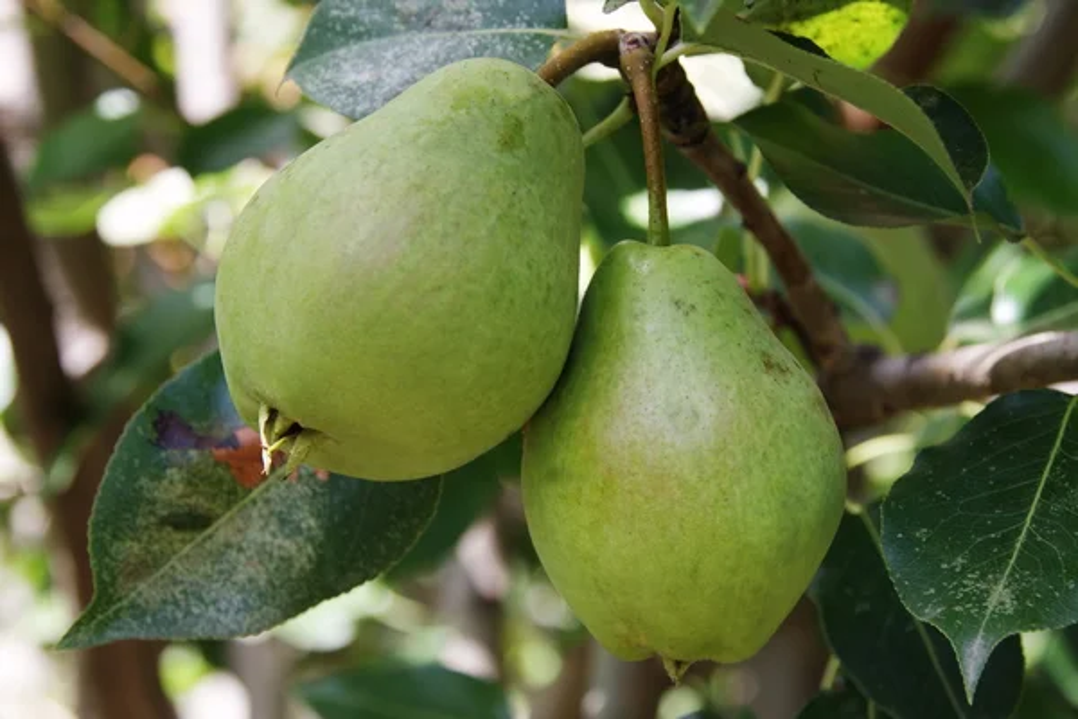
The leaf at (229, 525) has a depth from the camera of 44.6 cm.
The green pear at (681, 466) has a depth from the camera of 36.7 cm.
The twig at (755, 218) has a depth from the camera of 45.4 cm.
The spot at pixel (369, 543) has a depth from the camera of 45.3 cm.
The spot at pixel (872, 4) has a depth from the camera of 43.9 cm.
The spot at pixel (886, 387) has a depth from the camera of 49.6 cm.
